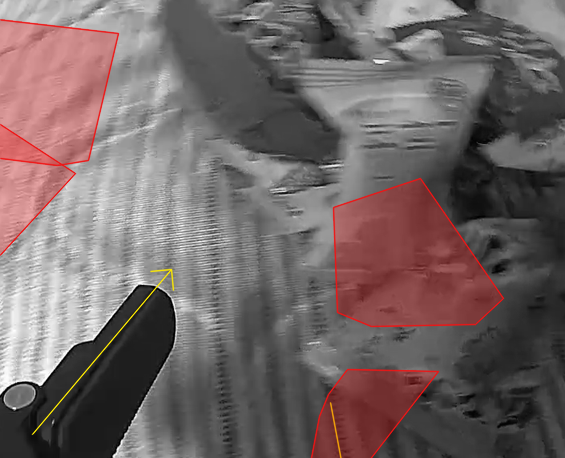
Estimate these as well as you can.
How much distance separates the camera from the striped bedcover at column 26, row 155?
0.202m
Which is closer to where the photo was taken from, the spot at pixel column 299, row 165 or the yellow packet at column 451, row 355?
the yellow packet at column 451, row 355
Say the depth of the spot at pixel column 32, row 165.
0.200m
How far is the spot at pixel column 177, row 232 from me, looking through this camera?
0.183m
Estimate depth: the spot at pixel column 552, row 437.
0.139m
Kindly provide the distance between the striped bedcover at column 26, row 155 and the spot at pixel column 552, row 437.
0.238m
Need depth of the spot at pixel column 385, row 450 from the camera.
0.143m
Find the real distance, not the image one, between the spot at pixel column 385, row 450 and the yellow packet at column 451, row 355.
0.044m
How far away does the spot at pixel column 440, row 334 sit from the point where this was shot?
0.126m
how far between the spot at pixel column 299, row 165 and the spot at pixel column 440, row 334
0.069m
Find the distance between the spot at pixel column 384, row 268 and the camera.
0.145m
